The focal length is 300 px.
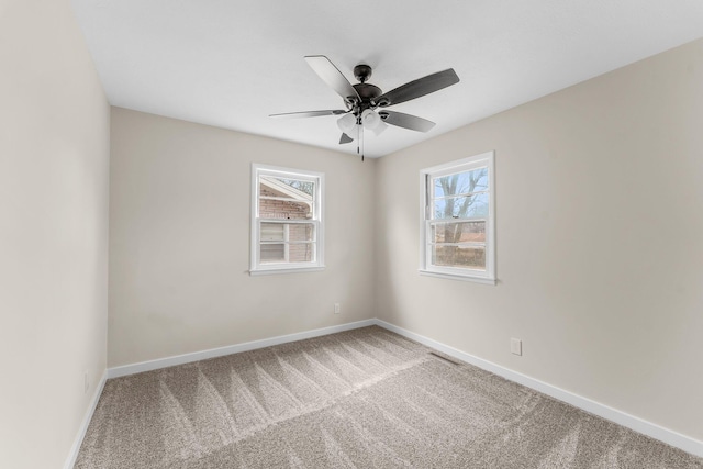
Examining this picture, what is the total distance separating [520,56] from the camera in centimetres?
207

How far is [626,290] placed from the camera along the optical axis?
2.15 metres

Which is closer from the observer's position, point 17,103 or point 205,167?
point 17,103

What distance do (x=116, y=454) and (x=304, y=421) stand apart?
45.5 inches

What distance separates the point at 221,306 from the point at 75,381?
1.57 m

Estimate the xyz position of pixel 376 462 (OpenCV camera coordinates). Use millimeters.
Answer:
(148, 1365, 1804)

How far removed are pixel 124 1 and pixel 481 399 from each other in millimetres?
3575

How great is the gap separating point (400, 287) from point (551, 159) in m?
2.35

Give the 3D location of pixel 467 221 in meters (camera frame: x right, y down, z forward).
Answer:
(1.29, -0.15, 3.36)

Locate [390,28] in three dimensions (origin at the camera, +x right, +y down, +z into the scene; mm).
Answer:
(232, -1228, 1795)

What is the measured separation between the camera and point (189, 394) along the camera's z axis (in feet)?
8.36

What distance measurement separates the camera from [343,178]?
4309 millimetres

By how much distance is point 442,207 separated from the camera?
3715mm

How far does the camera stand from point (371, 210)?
461 cm

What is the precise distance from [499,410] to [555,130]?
232 cm

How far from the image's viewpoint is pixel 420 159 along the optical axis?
12.7ft

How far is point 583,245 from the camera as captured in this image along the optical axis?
7.80 ft

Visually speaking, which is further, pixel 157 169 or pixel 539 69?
pixel 157 169

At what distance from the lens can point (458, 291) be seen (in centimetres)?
337

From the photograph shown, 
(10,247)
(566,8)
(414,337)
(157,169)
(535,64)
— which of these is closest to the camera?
(10,247)

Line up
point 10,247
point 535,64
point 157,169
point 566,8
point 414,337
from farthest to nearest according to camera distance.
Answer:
1. point 414,337
2. point 157,169
3. point 535,64
4. point 566,8
5. point 10,247

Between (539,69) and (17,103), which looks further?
(539,69)

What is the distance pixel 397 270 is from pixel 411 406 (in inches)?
80.9
